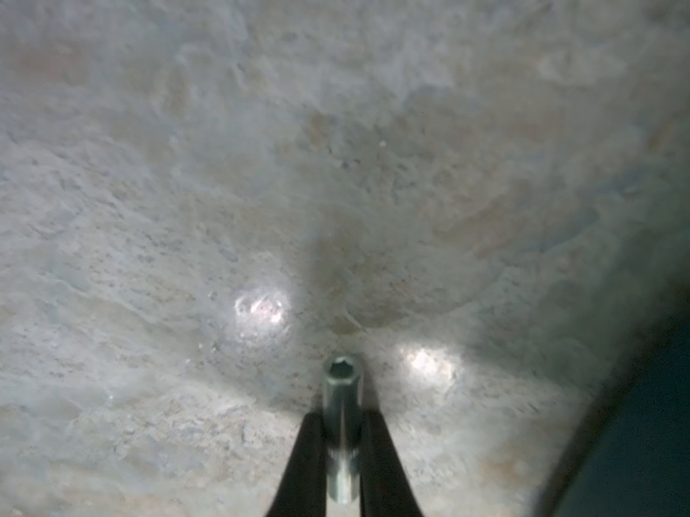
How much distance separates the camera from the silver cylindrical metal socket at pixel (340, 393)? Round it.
About 8 centimeters

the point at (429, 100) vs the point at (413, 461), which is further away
The point at (413, 461)

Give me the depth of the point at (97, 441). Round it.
About 11 centimeters

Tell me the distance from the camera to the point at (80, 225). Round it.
About 8 centimeters

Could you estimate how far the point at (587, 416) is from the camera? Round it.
About 9 centimeters

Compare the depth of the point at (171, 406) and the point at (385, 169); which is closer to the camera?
The point at (385, 169)

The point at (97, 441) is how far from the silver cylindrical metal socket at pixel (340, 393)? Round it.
About 10 centimeters

